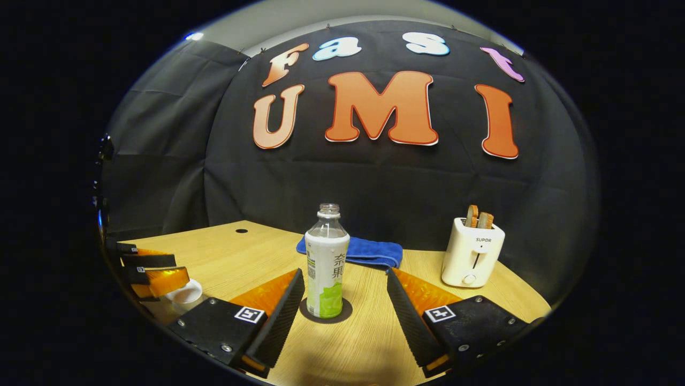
Are the camera and the spot at pixel (455,197) separated by more than 500mm?
a: No
b: Yes
=> a: No
Order the spot at pixel (476,143) and the spot at pixel (215,162) by distance to the camera: which is closest?
a: the spot at pixel (476,143)
b: the spot at pixel (215,162)
=> a: the spot at pixel (476,143)
Out of the spot at pixel (428,98) and the spot at pixel (230,151), which one is the farther away?
a: the spot at pixel (230,151)
b: the spot at pixel (428,98)
=> a: the spot at pixel (230,151)
How far is the spot at pixel (404,263) located from the spot at pixel (455,197)?
a: 135mm
b: 238mm
=> b: 238mm
